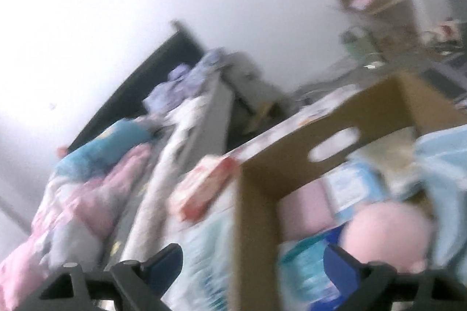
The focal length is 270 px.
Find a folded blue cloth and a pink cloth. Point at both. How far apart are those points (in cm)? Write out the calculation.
Folded blue cloth: at (464, 196), depth ≈ 18.4 cm
Pink cloth: at (303, 210), depth ≈ 39.9 cm
Offset across the image ≈ 11.2 cm
Depth offset = 39.9 - 18.4 = 21.5 cm
Distance = √(offset across the image² + depth offset²) = √(11.2² + 21.5²) = 24.2 cm
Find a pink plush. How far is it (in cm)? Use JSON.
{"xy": [387, 232], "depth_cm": 24.1}
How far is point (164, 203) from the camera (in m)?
0.767
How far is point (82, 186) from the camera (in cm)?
110.1
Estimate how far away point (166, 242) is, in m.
0.643
